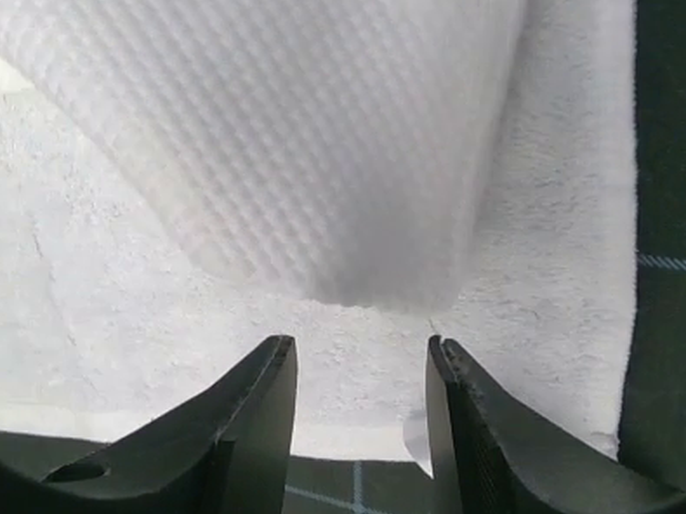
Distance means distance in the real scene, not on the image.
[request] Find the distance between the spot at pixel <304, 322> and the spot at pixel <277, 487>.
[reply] 0.099 m
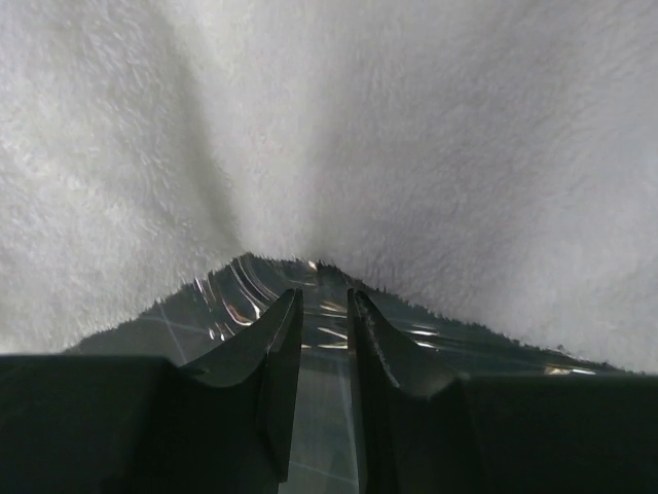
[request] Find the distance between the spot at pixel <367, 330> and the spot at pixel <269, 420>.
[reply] 0.033 m
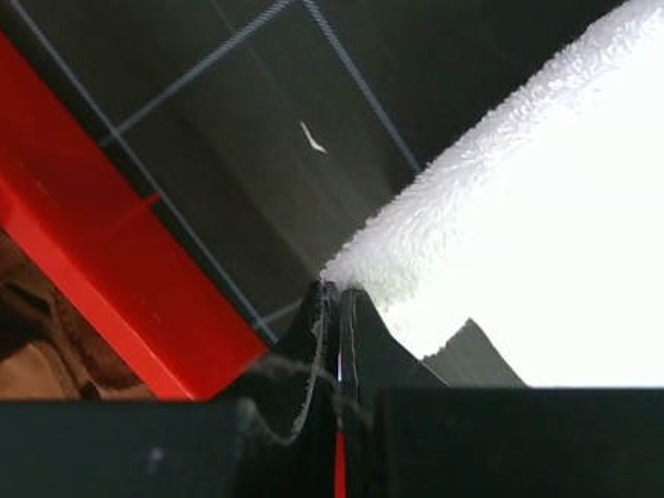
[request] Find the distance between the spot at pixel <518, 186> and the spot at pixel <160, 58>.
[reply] 0.167 m
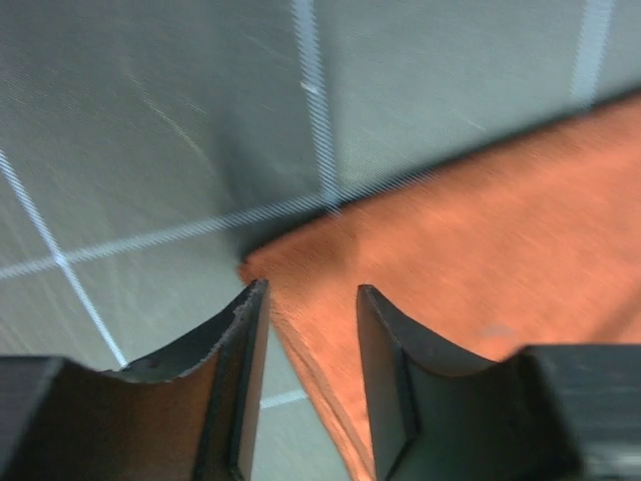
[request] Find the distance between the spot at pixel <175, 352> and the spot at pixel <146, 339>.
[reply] 0.102 m
